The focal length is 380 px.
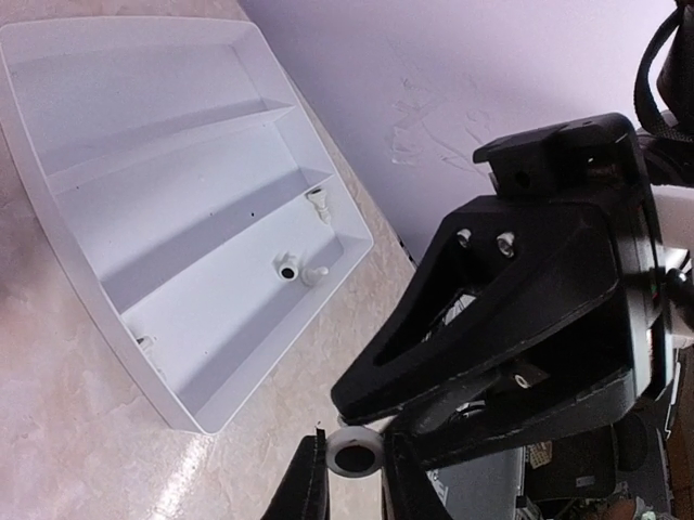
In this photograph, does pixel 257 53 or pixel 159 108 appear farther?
pixel 257 53

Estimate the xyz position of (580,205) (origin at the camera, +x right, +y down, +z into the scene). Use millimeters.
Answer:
(55, -13, 78)

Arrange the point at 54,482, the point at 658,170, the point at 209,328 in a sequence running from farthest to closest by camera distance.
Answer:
the point at 209,328 > the point at 54,482 > the point at 658,170

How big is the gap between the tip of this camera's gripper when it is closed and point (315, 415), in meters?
0.221

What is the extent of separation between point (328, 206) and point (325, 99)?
8.48 inches

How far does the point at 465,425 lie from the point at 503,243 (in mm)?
51

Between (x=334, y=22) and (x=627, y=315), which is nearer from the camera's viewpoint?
(x=627, y=315)

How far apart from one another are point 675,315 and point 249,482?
25.6 cm

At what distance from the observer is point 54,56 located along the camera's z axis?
7.16 inches

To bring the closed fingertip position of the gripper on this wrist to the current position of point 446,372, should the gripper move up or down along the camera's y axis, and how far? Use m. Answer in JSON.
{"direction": "up", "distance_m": 0.025}

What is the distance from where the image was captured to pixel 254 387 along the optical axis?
22.4cm

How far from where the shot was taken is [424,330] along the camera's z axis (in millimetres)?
108

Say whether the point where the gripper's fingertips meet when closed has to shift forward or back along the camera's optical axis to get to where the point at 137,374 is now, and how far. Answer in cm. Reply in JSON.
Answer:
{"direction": "forward", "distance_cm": 8.8}

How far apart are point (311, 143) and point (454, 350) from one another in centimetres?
32.5

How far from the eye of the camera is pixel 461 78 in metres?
0.447

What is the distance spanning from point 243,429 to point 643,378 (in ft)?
0.770

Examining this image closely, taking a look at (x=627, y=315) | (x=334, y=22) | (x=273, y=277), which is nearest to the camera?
(x=627, y=315)

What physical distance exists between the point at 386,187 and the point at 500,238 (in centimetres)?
48.5

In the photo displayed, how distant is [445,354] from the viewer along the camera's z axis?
0.271ft

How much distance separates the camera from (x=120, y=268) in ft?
0.659

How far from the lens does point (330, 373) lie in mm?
332

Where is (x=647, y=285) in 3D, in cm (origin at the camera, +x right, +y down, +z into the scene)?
(8.0, 0.7, 8.1)

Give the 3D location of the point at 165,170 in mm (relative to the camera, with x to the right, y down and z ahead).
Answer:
(-130, -64, 247)

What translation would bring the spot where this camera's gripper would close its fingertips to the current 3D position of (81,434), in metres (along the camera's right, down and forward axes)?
(-0.140, 0.040, 0.057)

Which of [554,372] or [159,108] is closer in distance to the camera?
[554,372]

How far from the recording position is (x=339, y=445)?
8.5 centimetres

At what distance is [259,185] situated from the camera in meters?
0.327
